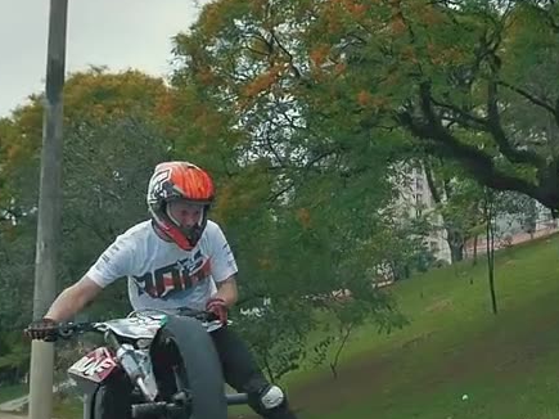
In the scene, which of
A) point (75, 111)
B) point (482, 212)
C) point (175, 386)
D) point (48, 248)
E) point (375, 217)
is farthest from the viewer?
point (75, 111)

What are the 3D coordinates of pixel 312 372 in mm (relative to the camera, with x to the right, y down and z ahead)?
(805, 3944, 29046)

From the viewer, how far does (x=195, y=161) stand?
2148cm

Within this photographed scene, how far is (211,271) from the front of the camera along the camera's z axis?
5.07 metres

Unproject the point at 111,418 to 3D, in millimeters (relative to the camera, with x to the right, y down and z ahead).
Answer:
(-608, 759, 4405)

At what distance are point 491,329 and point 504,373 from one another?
16.0 feet

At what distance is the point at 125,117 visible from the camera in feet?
86.9

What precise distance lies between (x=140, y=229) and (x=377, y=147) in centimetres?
1559

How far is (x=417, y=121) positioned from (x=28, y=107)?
26.3 meters

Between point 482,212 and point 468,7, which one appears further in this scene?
point 482,212

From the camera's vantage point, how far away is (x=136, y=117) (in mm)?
26613

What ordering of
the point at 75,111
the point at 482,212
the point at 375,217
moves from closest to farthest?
the point at 375,217 → the point at 482,212 → the point at 75,111

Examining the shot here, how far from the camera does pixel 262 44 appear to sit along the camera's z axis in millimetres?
20722

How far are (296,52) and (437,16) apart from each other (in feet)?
8.32

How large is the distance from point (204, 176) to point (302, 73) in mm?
15578

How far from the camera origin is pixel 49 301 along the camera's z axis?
16149mm

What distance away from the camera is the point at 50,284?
1676 centimetres

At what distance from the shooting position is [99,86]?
4169 centimetres

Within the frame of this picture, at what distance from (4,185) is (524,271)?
18800 mm

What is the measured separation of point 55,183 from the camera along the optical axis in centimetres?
1710

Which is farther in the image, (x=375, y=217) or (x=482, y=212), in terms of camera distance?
(x=482, y=212)

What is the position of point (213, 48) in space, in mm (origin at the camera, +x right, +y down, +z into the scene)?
(-1105, -2771, 21288)

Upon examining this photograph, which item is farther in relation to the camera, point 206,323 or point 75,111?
point 75,111
